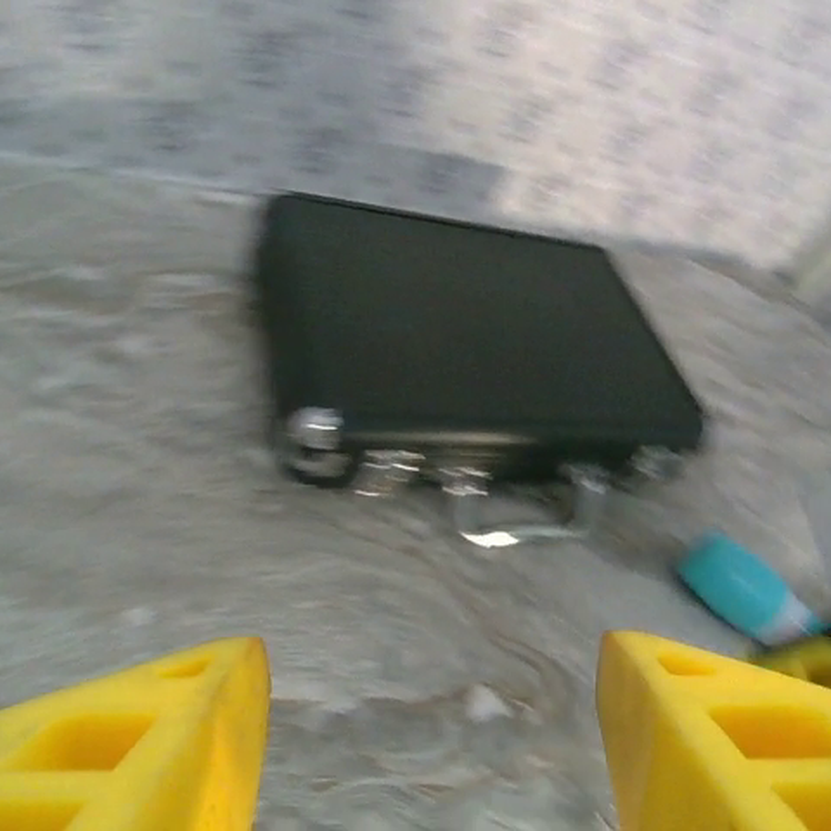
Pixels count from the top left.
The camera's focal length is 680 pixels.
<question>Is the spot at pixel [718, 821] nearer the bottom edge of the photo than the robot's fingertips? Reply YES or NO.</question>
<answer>YES.</answer>
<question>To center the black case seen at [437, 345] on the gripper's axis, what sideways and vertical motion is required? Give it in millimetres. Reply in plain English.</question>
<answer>Aligning the claw with the black case seen at [437, 345] in the tool frame takes 5 millimetres to the right and 68 millimetres down.</answer>
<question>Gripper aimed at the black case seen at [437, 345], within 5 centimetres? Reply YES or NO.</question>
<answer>NO</answer>
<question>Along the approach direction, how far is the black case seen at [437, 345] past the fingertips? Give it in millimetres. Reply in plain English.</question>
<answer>The along-axis distance from the fingertips to the black case seen at [437, 345] works out to 323 millimetres.</answer>
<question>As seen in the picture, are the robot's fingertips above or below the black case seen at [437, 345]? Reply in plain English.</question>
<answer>In the picture, the robot's fingertips are below the black case seen at [437, 345].</answer>
